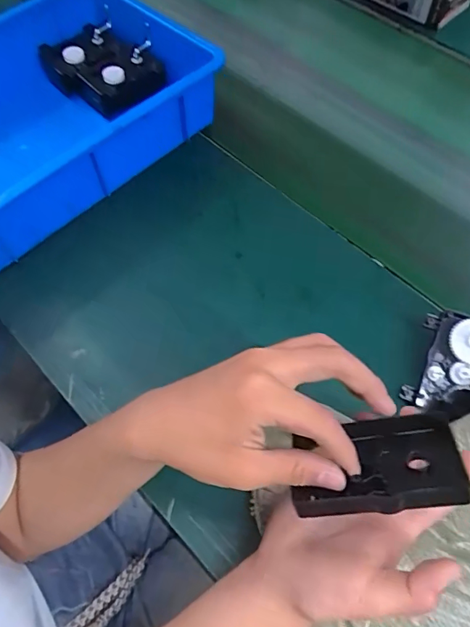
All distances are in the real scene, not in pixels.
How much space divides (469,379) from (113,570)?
0.392m

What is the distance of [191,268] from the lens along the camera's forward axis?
54.4cm

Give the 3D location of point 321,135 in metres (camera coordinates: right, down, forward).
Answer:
(0.121, -0.249, 0.652)

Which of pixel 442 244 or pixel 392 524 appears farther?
pixel 442 244

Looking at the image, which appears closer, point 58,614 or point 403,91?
point 58,614

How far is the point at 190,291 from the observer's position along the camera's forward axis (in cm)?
53.5

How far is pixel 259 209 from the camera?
0.575 metres

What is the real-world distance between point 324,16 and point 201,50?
39.1cm

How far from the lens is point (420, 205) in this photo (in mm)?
573

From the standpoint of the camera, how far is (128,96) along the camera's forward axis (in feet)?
1.993

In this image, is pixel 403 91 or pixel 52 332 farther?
pixel 403 91

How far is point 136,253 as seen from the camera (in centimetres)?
55.0

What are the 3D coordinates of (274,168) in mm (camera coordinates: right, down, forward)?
(52, -194, 622)

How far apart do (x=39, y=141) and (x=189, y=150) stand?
8.54 inches

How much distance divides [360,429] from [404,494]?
62 millimetres

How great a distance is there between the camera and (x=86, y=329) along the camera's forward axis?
1.738 feet

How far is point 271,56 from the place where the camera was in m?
0.784

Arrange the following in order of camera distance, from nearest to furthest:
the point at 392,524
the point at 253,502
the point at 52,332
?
the point at 392,524 < the point at 253,502 < the point at 52,332

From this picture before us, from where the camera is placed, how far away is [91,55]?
66.2cm

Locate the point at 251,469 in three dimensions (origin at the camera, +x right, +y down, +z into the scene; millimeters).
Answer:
(10, 93, 278)

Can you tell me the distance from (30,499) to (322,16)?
893 millimetres

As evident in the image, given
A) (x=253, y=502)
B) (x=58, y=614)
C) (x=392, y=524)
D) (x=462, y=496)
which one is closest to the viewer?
(x=462, y=496)

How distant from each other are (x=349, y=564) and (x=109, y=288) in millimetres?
384
